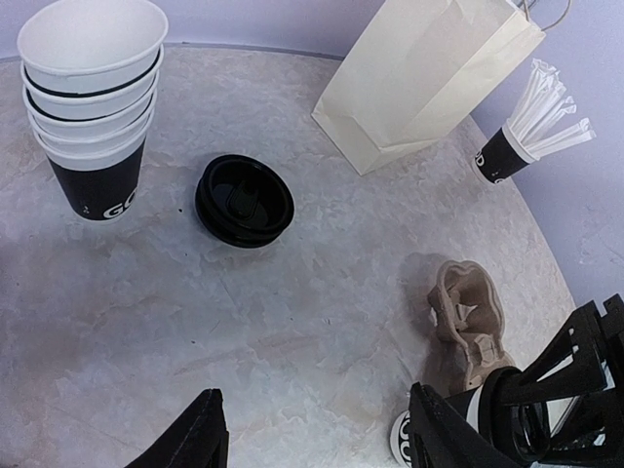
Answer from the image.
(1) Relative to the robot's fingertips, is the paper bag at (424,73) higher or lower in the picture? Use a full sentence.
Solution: The paper bag at (424,73) is higher in the picture.
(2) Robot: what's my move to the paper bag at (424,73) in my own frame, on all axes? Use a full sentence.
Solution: For the jaws to reach the paper bag at (424,73), they need to travel 11.2 cm to the right, 9.7 cm up and 28.4 cm forward.
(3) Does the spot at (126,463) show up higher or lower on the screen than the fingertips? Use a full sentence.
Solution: The spot at (126,463) is lower in the image.
